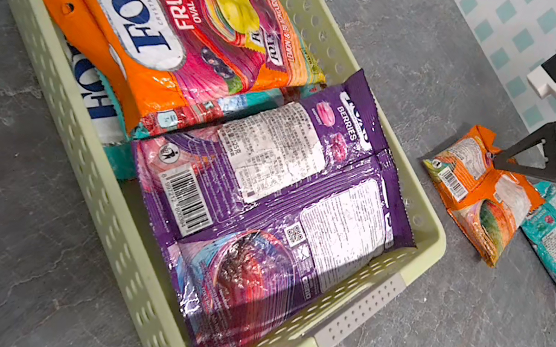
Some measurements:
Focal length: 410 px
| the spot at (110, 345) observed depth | 9.7 inches. |
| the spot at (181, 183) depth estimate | 9.5 inches. |
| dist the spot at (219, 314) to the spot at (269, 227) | 2.2 inches. |
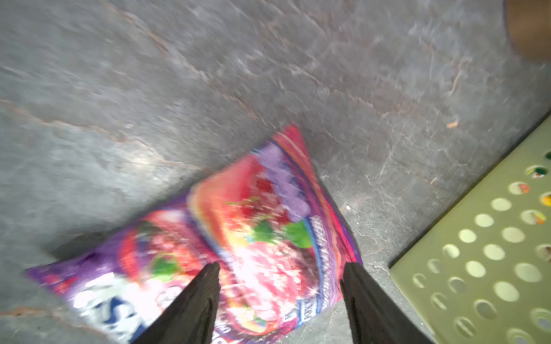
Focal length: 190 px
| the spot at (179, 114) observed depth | 4.0 inches. |
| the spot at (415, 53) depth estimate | 4.5 inches. |
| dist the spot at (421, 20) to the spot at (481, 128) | 3.6 inches. |
